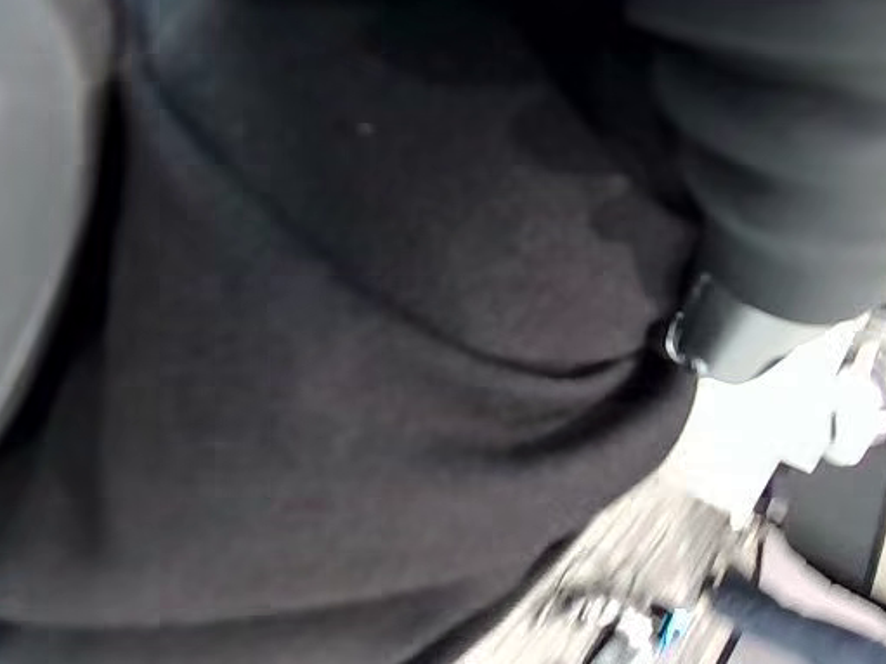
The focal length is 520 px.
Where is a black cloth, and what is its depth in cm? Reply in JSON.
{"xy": [356, 377], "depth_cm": 8.1}
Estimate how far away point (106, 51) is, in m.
0.070
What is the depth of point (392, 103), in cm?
7.6
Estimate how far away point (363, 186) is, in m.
0.077
